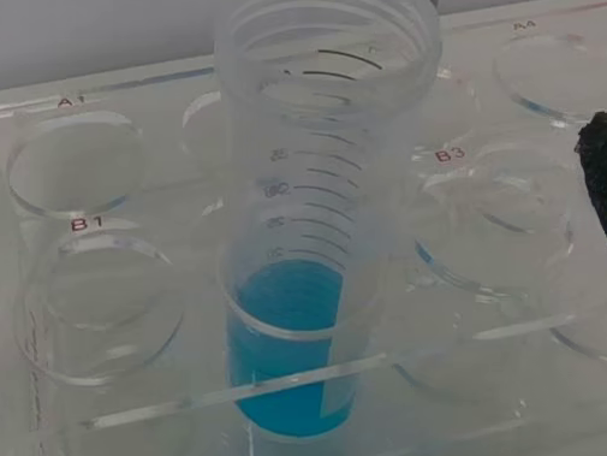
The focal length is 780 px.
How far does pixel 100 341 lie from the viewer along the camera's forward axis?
180 mm

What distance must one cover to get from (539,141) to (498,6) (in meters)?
0.119

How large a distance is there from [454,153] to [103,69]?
0.136 meters

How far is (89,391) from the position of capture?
0.600 feet

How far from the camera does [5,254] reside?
0.180m

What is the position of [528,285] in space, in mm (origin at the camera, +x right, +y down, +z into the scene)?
(59, 15, 218)

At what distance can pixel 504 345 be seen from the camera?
229 mm

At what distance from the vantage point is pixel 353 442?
0.209 metres

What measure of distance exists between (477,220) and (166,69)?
13.0cm

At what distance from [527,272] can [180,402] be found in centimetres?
10.1

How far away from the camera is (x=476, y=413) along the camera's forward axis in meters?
0.215

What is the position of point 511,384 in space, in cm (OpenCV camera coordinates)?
(5.4, 4.1, 21.9)

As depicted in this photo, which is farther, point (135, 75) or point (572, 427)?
point (135, 75)

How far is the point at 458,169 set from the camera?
0.225 meters

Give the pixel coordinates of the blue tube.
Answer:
(307, 272)

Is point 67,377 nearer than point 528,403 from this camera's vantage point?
Yes

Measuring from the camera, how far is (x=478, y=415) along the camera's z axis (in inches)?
8.48
